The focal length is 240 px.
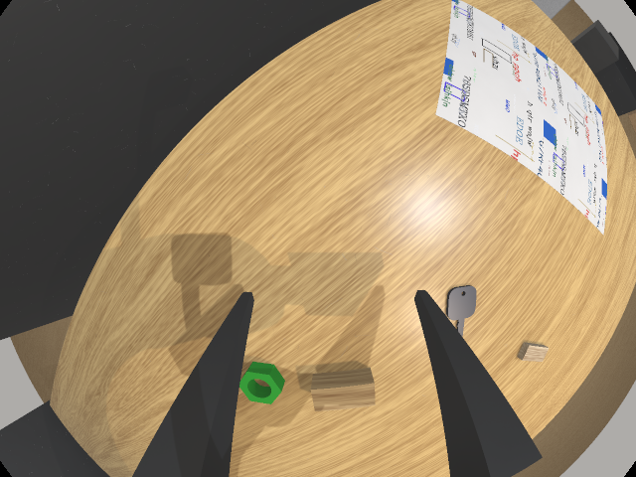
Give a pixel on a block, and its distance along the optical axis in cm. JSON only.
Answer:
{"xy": [343, 390], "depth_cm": 15.4}

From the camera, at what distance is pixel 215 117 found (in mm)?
176

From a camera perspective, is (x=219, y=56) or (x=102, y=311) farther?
(x=219, y=56)

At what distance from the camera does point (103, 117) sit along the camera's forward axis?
24.8cm

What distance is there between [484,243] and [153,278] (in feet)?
0.96

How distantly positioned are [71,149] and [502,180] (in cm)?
58.0

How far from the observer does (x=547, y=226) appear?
162mm

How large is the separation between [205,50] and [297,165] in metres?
0.36

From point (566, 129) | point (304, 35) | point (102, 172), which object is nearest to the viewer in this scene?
point (566, 129)

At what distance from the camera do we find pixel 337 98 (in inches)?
6.70

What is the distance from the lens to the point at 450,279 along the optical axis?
0.17m

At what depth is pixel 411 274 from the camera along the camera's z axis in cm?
17.2

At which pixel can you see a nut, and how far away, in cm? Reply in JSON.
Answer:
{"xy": [258, 390], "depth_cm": 17.4}

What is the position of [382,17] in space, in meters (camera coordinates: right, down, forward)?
(0.064, -0.222, 0.164)

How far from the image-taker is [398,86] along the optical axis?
0.548ft

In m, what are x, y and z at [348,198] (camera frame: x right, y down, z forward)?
(0.022, -0.029, 0.173)

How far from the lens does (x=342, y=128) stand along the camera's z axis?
17.1 centimetres

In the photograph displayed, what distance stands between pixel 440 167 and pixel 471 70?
0.12 m

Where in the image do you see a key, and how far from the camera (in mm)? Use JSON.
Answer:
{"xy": [461, 304], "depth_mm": 167}

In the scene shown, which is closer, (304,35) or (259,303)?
(259,303)
